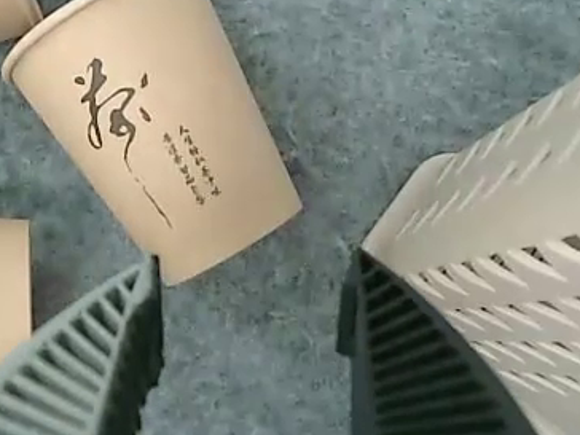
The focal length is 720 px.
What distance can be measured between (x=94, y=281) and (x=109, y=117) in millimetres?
71

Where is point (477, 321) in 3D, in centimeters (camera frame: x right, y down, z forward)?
(4.9, 2.7, 19.6)

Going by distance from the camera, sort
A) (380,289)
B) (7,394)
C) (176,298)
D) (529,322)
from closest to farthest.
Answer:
(7,394), (380,289), (529,322), (176,298)

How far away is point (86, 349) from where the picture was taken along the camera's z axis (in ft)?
0.340

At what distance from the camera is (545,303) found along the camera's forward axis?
16.3cm

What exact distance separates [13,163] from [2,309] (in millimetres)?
78

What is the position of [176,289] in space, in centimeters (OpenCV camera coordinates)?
(-4.0, 2.5, 25.1)

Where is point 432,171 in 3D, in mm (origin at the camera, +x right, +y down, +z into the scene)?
(51, -17, 261)

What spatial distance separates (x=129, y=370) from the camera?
0.351ft

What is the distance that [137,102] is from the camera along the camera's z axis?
0.197 m

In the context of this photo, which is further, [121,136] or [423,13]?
[423,13]

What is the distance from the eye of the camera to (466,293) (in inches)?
7.34

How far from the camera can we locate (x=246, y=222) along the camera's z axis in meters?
0.208

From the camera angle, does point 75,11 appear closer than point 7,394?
No

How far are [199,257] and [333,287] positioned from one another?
0.230ft

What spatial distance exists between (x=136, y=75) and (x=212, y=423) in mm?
119

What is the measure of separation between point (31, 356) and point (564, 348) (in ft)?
0.412

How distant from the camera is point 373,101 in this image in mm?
281

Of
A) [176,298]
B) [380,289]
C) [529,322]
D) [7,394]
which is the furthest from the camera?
[176,298]

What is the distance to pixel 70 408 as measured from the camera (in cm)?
9.3

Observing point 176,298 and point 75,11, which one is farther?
point 176,298

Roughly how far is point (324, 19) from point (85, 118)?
0.397ft

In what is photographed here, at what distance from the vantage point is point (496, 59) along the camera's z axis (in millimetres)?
295
